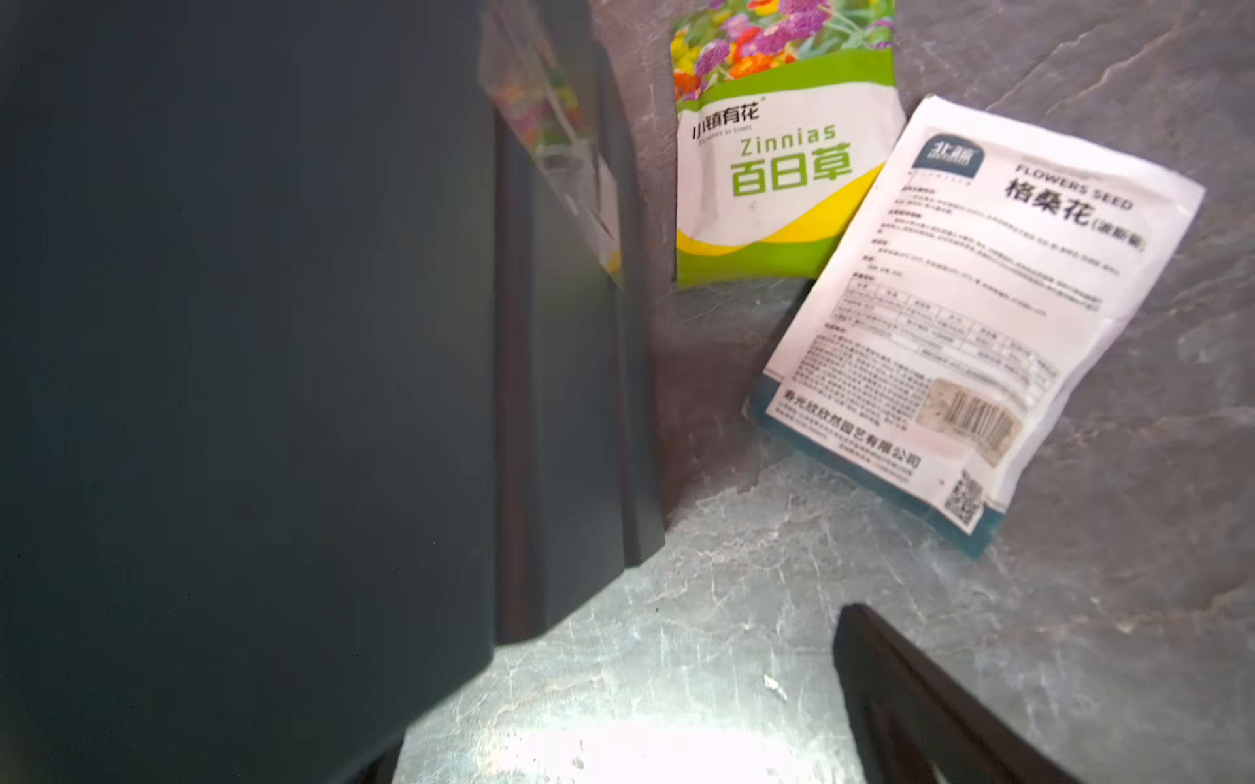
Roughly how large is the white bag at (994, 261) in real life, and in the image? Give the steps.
Actual size ≈ 17.0 cm
Edge pixels: (858, 480), (1072, 137)
Size in the image = √((1072 - 858)² + (480 - 137)²) = 404 px
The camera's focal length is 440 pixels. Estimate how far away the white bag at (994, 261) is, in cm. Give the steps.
Depth = focal length · actual size / size in the image = 440 · 17.0 / 404 = 18.5 cm
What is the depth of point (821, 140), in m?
0.22
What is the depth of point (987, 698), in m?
0.17
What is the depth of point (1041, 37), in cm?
20.9
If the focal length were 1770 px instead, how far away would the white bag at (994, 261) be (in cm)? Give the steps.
Depth = focal length · actual size / size in the image = 1770 · 17.0 / 404 = 74.5 cm
